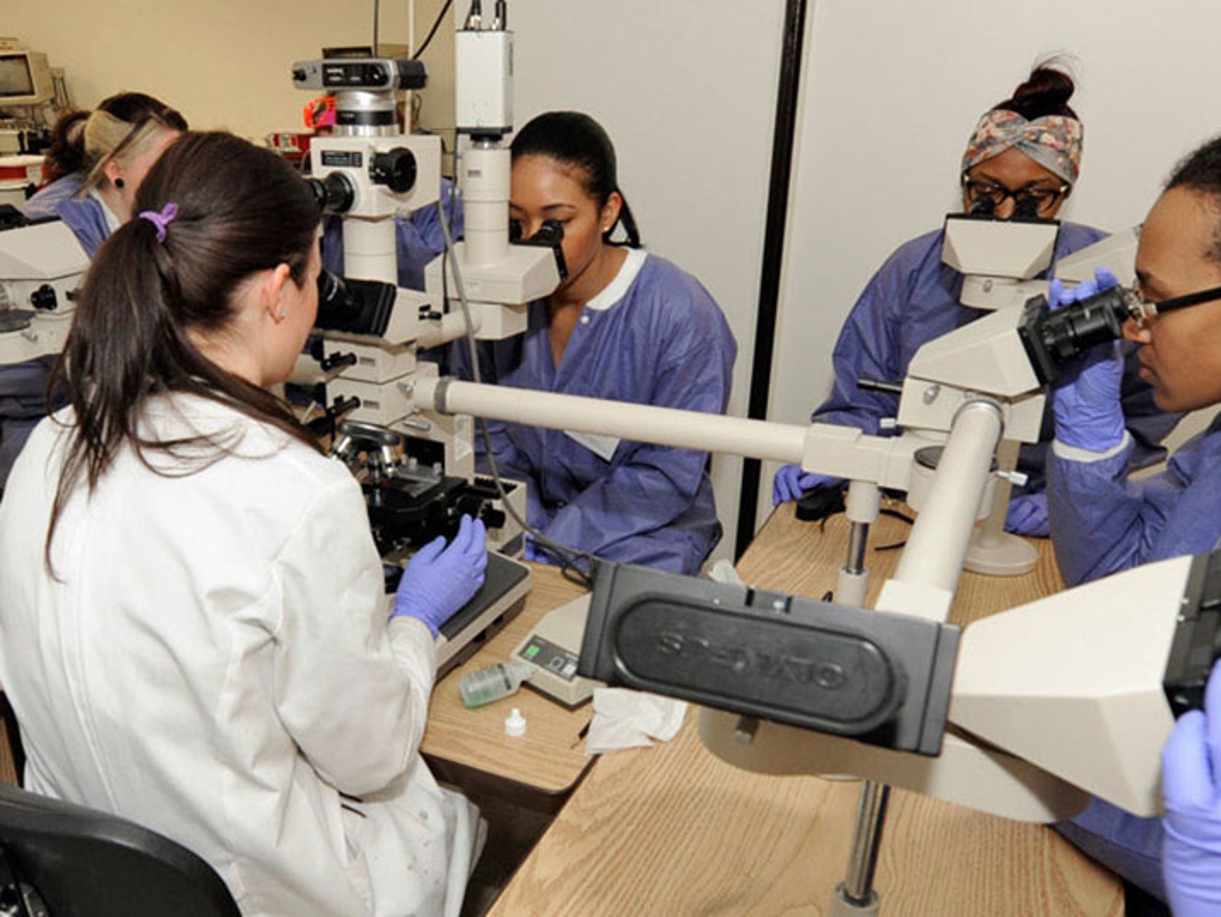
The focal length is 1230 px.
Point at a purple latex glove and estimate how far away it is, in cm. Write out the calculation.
Position in the image: (1086, 380)
Endpoints: (1090, 450), (1097, 267)
Span in pixels = sqrt((1097 - 1090)**2 + (450 - 267)**2) = 183 px
Physical span ~ 18.7 cm
Depth = focal length * physical span / span in pixels = 1230 * 18.7 / 183 = 125.7 cm
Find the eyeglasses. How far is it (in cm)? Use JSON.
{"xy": [1182, 301], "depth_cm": 106.7}
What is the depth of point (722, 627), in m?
0.643
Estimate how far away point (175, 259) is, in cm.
103.8
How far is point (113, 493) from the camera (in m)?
0.968
